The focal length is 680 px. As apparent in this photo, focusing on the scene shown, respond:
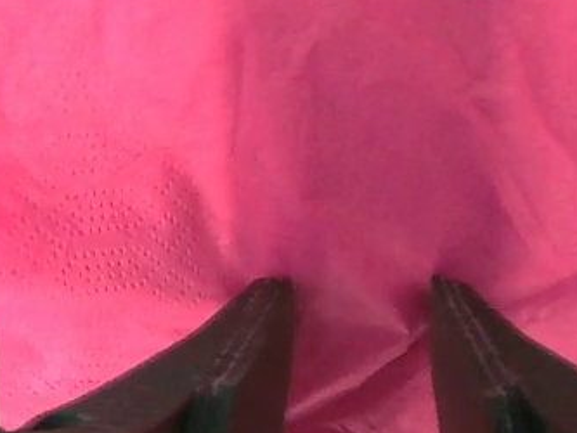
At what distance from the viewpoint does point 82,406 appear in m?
0.081

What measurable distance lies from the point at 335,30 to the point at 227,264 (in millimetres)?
47

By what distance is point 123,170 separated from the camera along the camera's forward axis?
12.7 centimetres

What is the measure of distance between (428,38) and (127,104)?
54 millimetres

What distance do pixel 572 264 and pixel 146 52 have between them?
0.087 meters

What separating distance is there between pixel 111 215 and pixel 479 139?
0.224ft

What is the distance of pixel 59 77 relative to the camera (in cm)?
12.6

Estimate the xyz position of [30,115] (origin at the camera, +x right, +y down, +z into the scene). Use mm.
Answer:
(-47, -19, 129)

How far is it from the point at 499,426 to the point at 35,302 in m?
0.095

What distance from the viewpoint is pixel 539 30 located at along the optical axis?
114 mm

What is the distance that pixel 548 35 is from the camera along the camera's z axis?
0.373ft

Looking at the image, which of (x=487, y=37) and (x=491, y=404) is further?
(x=487, y=37)

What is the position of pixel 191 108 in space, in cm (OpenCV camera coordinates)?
(-1.7, -1.9, 12.1)

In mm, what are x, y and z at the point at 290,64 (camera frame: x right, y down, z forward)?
(0, -26, 119)

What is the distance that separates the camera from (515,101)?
117 millimetres

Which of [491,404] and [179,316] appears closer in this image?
[491,404]

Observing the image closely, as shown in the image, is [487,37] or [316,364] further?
[316,364]

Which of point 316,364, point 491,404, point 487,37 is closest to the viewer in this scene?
point 491,404

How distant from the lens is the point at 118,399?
0.273 ft

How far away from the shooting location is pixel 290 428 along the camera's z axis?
14.1cm

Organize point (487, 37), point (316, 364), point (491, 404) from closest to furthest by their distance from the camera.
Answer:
point (491, 404)
point (487, 37)
point (316, 364)

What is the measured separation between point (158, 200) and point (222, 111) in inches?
0.80

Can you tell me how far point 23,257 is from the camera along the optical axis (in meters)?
0.131
